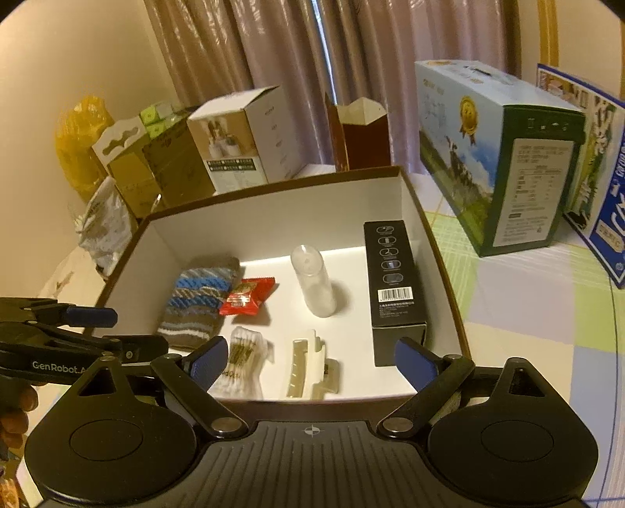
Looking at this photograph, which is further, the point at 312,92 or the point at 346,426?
the point at 312,92

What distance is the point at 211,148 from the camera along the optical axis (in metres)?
0.464

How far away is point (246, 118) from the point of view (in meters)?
0.398

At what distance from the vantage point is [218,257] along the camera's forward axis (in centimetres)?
40.1

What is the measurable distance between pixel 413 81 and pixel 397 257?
43.29 inches

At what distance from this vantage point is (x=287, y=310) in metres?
0.346

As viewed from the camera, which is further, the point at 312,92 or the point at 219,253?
the point at 312,92

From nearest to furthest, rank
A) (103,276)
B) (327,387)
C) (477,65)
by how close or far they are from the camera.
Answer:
(327,387) < (477,65) < (103,276)

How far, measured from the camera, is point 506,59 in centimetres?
71.2

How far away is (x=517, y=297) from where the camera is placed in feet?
0.923

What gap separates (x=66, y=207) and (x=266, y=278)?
154.3cm

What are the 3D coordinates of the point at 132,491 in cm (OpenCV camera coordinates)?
(-3.1, 3.8, 3.2)

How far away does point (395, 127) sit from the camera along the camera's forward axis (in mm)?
1175

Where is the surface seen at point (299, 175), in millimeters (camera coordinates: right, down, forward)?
(-24, -189, 558)

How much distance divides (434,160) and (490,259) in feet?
0.645

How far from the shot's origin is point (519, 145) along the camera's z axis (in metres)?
0.215

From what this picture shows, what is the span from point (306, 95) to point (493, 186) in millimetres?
1227
